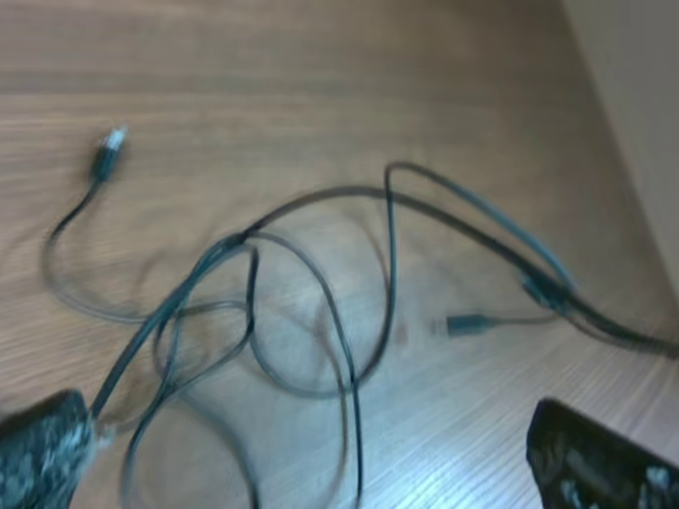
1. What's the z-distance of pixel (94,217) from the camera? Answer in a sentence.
That's 236 mm.
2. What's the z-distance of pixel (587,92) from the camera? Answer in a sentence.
That's 693 mm.
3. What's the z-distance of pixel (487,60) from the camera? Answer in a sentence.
That's 536 mm.
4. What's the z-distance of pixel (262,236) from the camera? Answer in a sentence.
That's 295 mm.
